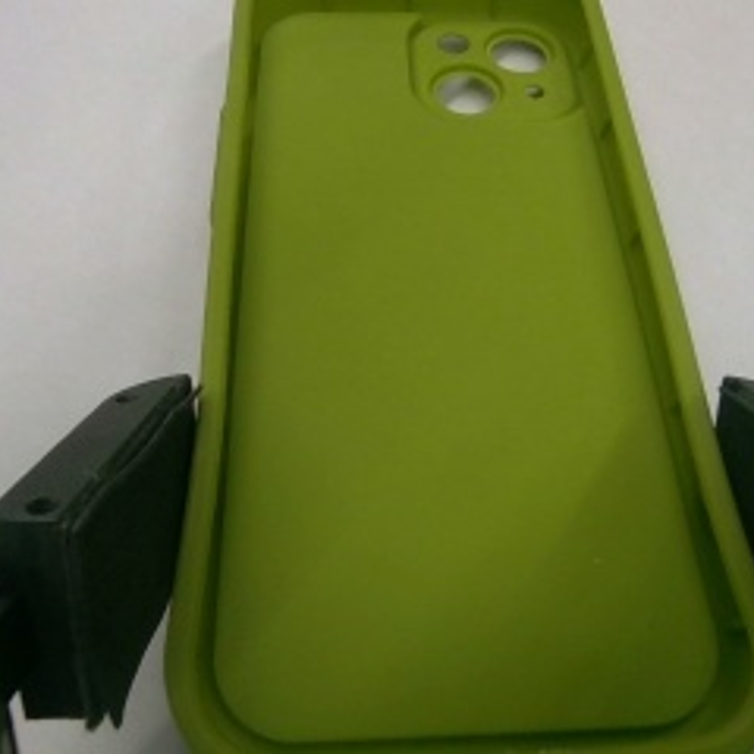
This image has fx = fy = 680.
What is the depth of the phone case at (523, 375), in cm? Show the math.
Real span: about 6.7 cm
Endpoints: (202, 375), (699, 375)
Span in pixels = 699 - 202 = 497 px
Depth = focal length * real span / span in pixels = 680 * 6.7 / 497 = 9.2 cm
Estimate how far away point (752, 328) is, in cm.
12.1
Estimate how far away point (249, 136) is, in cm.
12.3
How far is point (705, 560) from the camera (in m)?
0.086
